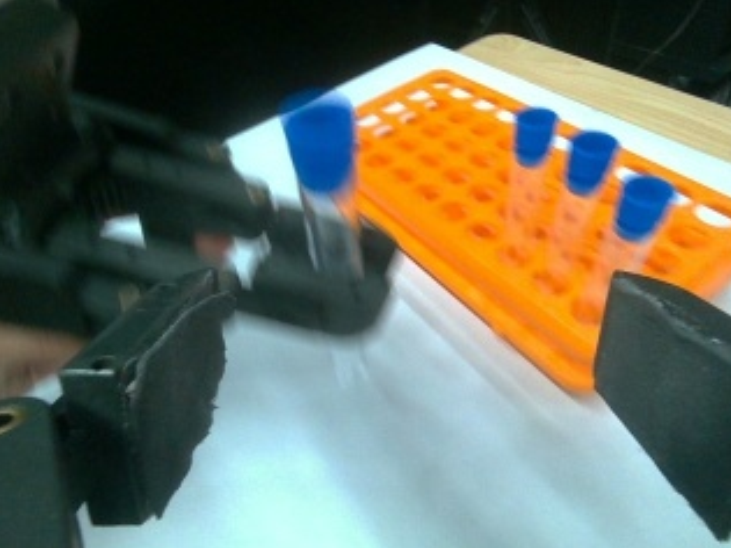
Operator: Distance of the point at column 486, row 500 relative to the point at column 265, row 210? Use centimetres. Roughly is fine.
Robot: The Euclidean distance from the point at column 265, row 210 to the point at column 486, row 500 measures 16 cm.
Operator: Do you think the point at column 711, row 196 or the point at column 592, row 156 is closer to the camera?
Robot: Between the point at column 711, row 196 and the point at column 592, row 156, the one more in the foreground is the point at column 592, row 156.
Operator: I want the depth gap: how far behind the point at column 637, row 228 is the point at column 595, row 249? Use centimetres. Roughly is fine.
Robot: From the camera, the point at column 595, row 249 is more distant than the point at column 637, row 228 by 7 cm.
